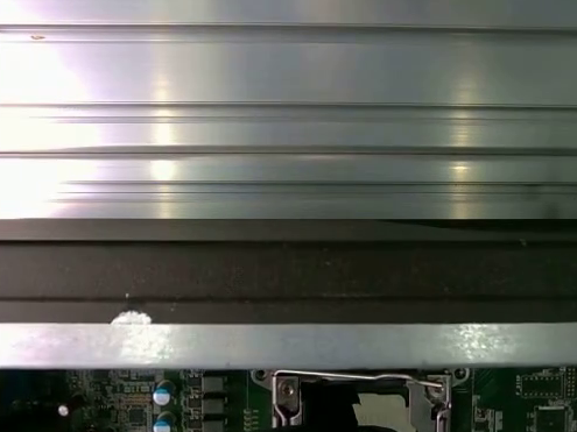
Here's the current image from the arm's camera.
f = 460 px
> depth of point (x=372, y=6)
(in m) Leave out the unit.
0.228
> Not the pixel distance, the real one: how far is point (x=409, y=191) from point (x=155, y=44)? (in m) Leave out the unit.
0.145
> What's the camera depth reading for point (x=465, y=93)? (in m) Leave out the unit.
0.225
